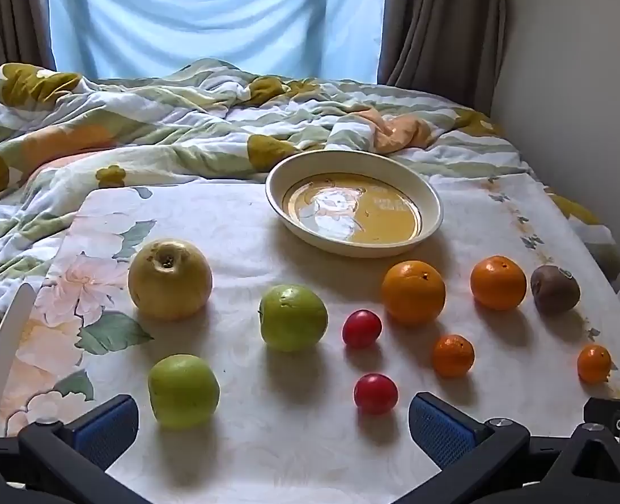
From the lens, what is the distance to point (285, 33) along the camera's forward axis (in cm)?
147.6

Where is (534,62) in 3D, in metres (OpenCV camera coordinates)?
(0.734, -0.630, 1.135)

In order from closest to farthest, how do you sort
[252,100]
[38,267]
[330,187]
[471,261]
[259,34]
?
[471,261] → [330,187] → [38,267] → [252,100] → [259,34]

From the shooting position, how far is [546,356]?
34.7 centimetres

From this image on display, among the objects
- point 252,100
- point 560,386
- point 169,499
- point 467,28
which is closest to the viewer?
point 169,499

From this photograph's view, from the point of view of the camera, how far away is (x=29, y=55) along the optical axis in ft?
3.84

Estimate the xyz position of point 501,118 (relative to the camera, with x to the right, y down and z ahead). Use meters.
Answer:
(0.706, -0.504, 1.392)

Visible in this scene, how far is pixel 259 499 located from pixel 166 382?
3.82 inches

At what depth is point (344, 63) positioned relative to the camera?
1.59 metres

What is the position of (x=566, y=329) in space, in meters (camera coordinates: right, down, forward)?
(0.269, 0.072, 0.376)

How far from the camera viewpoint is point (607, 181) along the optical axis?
0.89 m

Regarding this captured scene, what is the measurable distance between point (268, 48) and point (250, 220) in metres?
1.30

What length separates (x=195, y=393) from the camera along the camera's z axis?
25.1cm

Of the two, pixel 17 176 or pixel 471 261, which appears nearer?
pixel 471 261

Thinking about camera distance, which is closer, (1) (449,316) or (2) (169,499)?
(2) (169,499)

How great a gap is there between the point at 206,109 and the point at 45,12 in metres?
0.78

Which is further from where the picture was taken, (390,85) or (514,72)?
(390,85)

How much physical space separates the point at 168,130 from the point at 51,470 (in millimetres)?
1001

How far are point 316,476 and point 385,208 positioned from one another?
1.041ft

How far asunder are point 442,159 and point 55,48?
1454mm

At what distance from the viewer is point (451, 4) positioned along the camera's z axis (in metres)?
1.29

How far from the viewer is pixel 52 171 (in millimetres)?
781

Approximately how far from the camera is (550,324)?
1.241 feet
